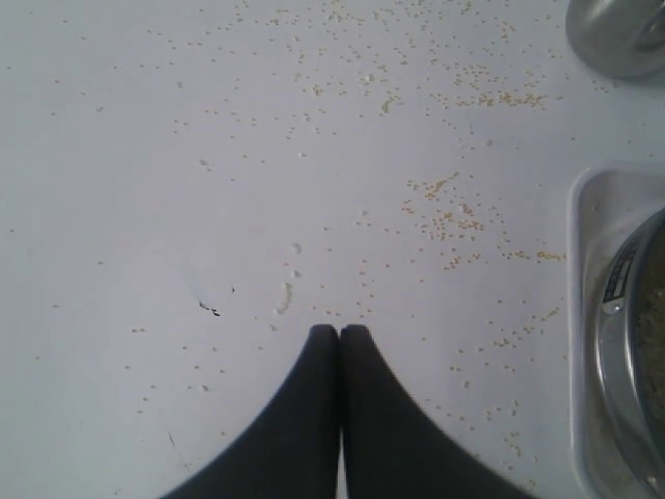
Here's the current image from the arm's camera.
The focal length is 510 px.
distance from camera to the surface at (386, 435)?
[a] 74 millimetres [b] 16 millimetres [c] 34 millimetres
[a] 74 millimetres

What's the length of the vector from the surface at (477, 108) to the surface at (386, 435)?
[a] 291 millimetres [b] 506 millimetres
[a] 291 millimetres

How far is the surface at (477, 108) from me, looking through this camera?
[a] 330 millimetres [b] 570 millimetres
[a] 330 millimetres

Is the surface at (276, 105) at less than 500 millimetres from the camera?
[a] Yes [b] No
[a] Yes

Next: the surface at (81, 394) or the surface at (357, 469), which is closer to the camera?
[a] the surface at (357, 469) [b] the surface at (81, 394)
[a] the surface at (357, 469)

